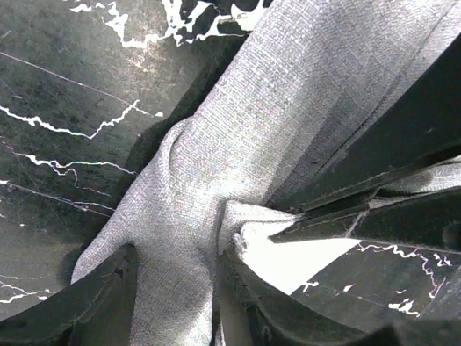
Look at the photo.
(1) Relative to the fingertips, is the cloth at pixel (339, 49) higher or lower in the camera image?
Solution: higher
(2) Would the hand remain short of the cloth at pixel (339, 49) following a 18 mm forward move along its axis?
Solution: yes
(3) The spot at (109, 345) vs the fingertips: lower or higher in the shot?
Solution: lower
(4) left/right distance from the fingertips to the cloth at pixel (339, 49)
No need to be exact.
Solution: 2 in right
